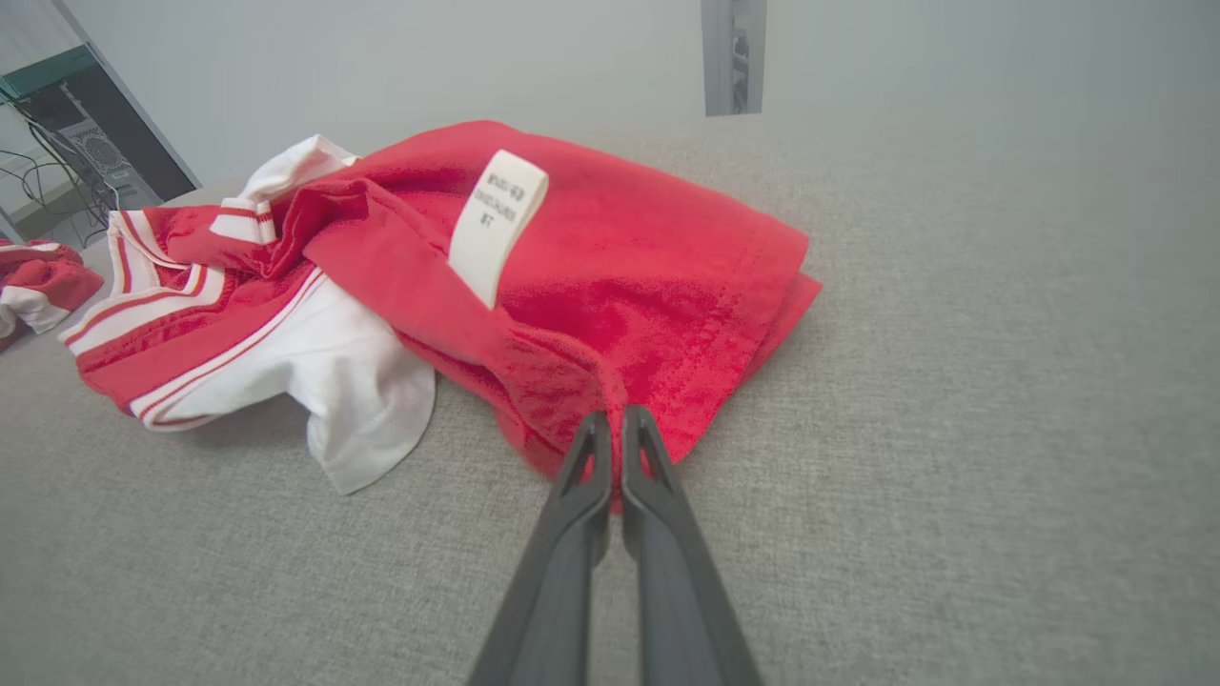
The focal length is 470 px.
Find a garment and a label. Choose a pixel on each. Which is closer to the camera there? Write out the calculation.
Garment: at (610, 257), depth ≈ 14.1 cm
Label: at (498, 224), depth ≈ 10.7 cm
Compare the depths: 10.7 < 14.1
Answer: label
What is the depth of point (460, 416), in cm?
16.4
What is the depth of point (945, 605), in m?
0.103
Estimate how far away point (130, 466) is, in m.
0.183
